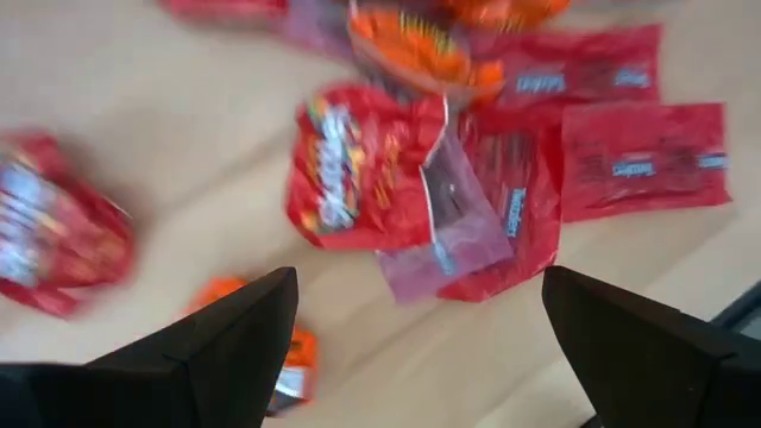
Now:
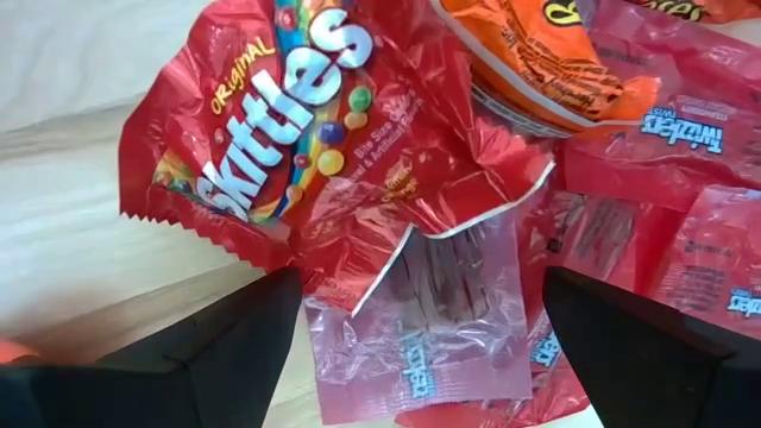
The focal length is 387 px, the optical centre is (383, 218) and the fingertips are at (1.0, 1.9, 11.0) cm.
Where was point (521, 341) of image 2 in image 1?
[496, 226]
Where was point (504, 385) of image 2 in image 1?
[496, 254]
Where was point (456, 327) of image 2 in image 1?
[455, 227]
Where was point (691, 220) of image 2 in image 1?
[565, 130]
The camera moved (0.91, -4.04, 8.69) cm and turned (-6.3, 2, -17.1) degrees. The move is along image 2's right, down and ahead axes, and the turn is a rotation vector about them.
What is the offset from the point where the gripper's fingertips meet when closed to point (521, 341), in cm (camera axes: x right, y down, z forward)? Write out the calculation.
In image 1: (496, 226)
Lens distortion: small
Without the rotation = (496, 226) rotated by (6.3, -2, 17.1) degrees = (481, 215)
Disparity in y = 215 - 341 = -126 px
Pixels from centre = 215 - 218 = -3 px
Depth = (focal length * move down - pixels from centre * move ahead) / disparity = (387 * (-4.04) - (-3) * 8.69) / (-126) = (-1563.48 - (-26.07)) / (-126) = -1537.41 / (-126) = 12.2 cm
Right of the camera = (x - centre x) * depth / focal length = (521 - 383) * 12.2 / 387 = 4.4 cm
Down from the camera = (y - centre y) * depth / focal length = (341 - 218) * 12.2 / 387 = 3.9 cm
From the fingertips = (right, down, depth) - fingertips = (4.4, 3.9, 12.2) - (1.0, 1.9, 11.0) = (3.4, 2.0, 1.2) cm
Between the fingers? no
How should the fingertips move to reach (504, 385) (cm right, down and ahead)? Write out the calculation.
In image 1: (496, 254)
Lens distortion: small
Without the rotation = (496, 254) rotated by (6.3, -2, 17.1) degrees = (472, 241)
Disparity in y = 241 - 385 = -144 px
Pixels from centre = 241 - 218 = 23 px
Depth = (focal length * move down - pixels from centre * move ahead) / disparity = (387 * (-4.04) - 23 * 8.69) / (-144) = (-1563.48 - 199.87) / (-144) = -1763.35 / (-144) = 12.2 cm
Right of the camera = (x - centre x) * depth / focal length = (504 - 383) * 12.2 / 387 = 3.8 cm
Down from the camera = (y - centre y) * depth / focal length = (385 - 218) * 12.2 / 387 = 5.3 cm
From the fingertips = (right, down, depth) - fingertips = (3.8, 5.3, 12.2) - (1.0, 1.9, 11.0) = (2.8, 3.4, 1.2) cm
Between the fingers? no
